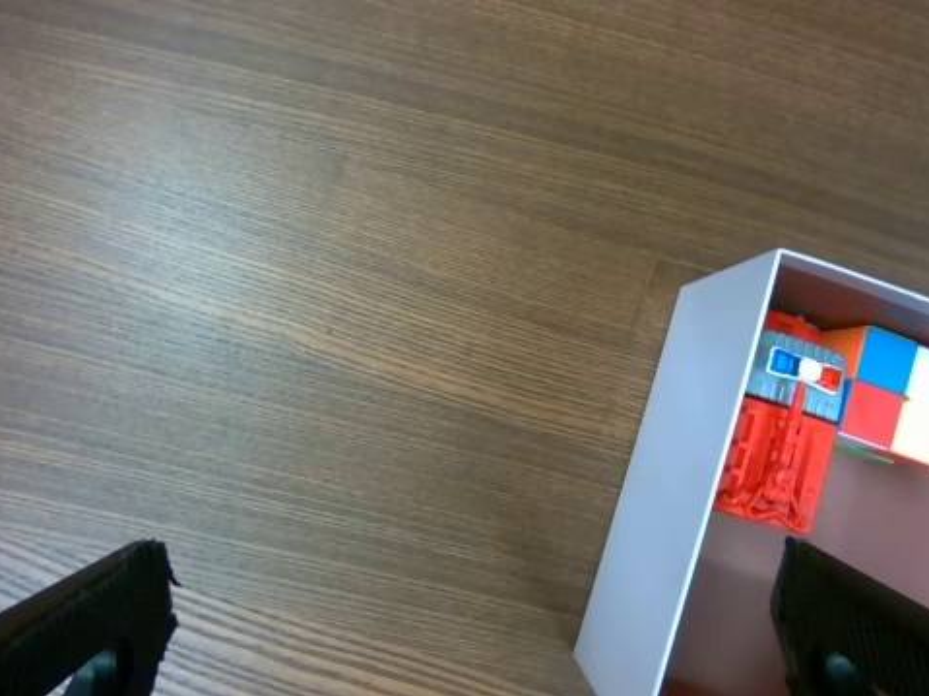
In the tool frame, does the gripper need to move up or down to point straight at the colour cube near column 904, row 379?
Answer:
down
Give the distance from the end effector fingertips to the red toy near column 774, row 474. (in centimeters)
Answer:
19.2
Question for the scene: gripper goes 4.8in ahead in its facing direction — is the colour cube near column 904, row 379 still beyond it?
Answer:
yes
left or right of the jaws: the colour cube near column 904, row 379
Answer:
right
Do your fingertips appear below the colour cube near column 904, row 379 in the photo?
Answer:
yes
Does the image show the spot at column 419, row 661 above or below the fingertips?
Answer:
below
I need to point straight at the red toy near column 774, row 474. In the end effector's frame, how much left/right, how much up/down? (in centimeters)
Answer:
right by 11.8 and down by 7.9
